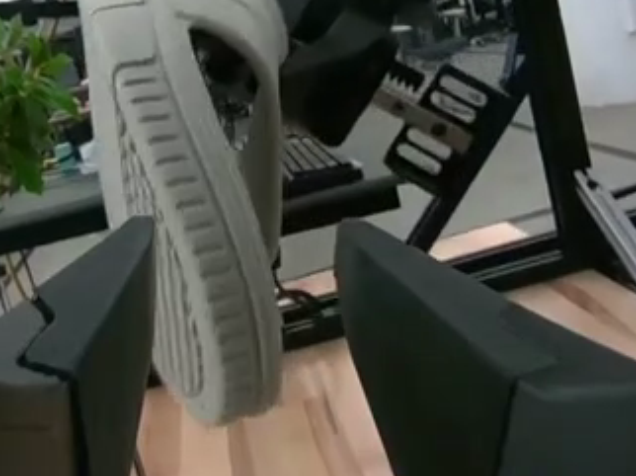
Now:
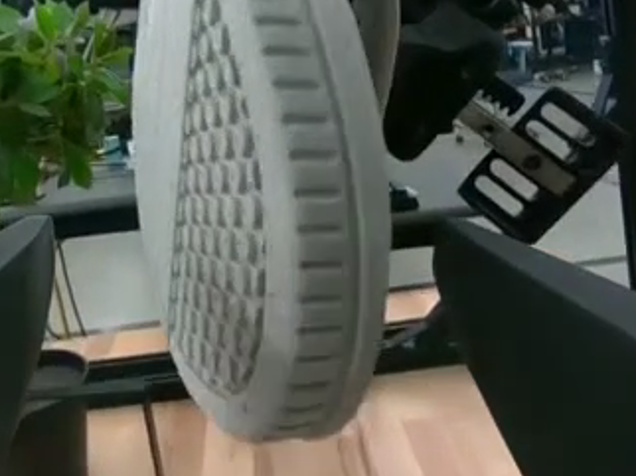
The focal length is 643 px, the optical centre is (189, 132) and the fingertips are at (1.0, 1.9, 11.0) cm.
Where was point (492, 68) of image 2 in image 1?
[392, 56]
